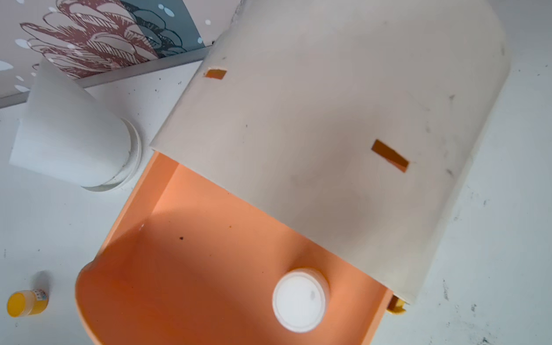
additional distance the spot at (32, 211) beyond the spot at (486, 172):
13 cm
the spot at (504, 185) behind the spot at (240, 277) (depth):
14 cm
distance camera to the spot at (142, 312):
21 cm
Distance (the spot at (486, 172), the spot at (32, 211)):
68 cm
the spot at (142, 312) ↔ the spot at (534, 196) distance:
43 cm
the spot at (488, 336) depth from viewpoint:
32 cm
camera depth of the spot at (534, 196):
35 cm
